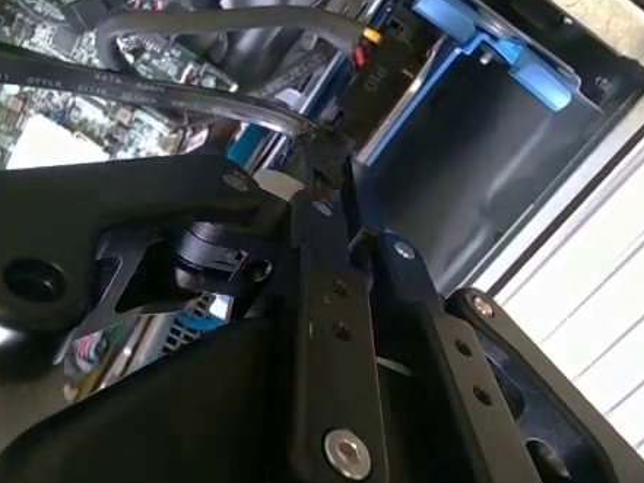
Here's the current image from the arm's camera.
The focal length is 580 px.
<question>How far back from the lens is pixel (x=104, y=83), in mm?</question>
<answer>Estimated at 136 millimeters.</answer>
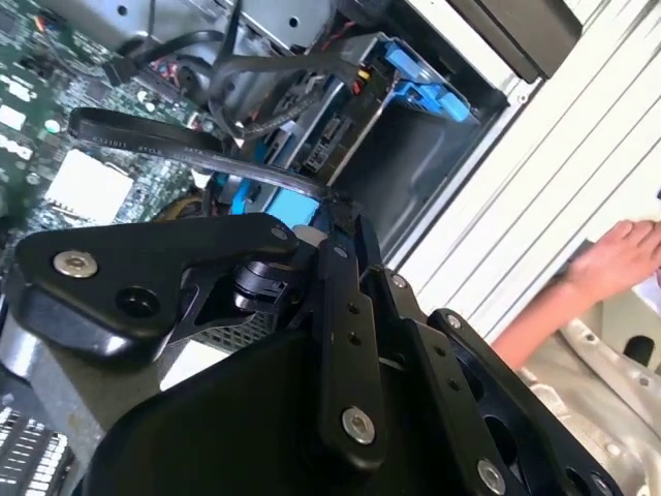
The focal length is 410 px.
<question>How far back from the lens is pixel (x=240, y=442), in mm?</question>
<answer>Estimated at 61 millimeters.</answer>
